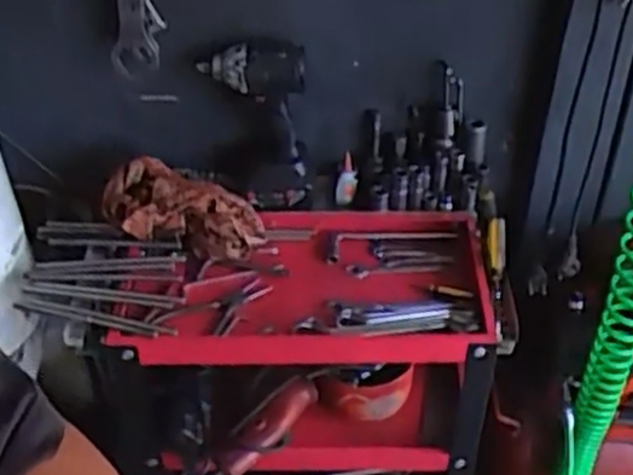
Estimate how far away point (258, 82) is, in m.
1.153
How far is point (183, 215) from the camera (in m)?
1.160
